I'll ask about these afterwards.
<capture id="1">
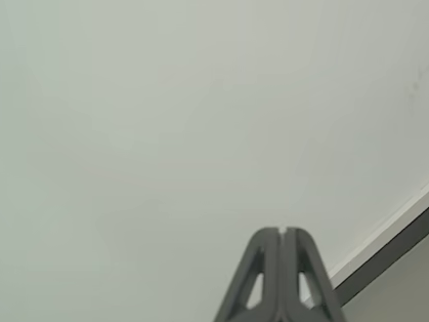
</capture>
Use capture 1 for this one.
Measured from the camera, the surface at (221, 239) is 0.781 m away.
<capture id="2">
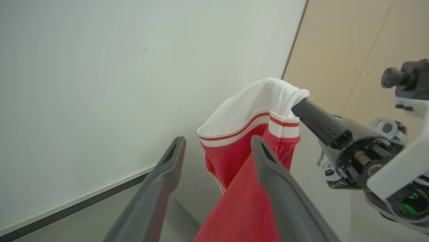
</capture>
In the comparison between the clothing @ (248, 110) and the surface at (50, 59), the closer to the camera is the clothing @ (248, 110).
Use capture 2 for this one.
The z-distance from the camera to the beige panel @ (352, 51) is 1.182 m.
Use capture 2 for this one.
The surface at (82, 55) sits 0.446 m from the camera.
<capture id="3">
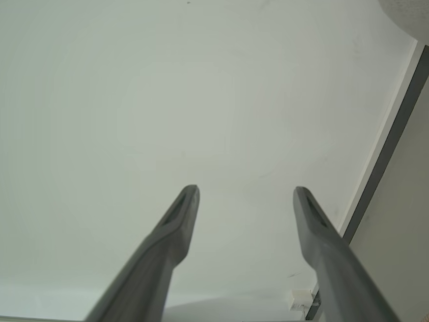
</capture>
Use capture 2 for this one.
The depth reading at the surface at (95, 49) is 0.462 m.
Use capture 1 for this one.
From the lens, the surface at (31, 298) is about 0.846 m away.
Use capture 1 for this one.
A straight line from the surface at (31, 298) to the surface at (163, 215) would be 0.277 m long.
